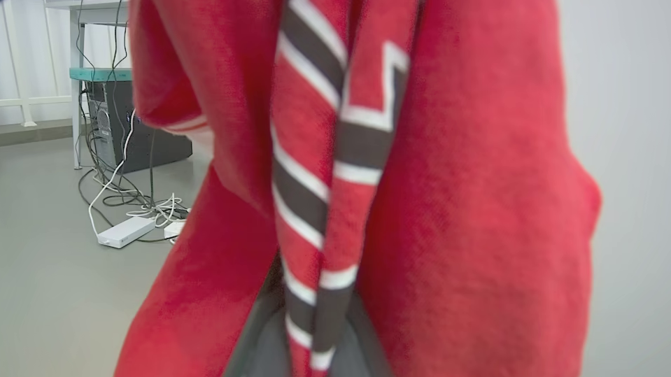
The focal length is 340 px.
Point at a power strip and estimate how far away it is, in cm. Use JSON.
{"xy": [116, 236], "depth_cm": 119.5}
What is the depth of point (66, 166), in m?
1.863
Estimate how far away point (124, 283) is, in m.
1.002
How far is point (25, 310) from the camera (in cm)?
86.9
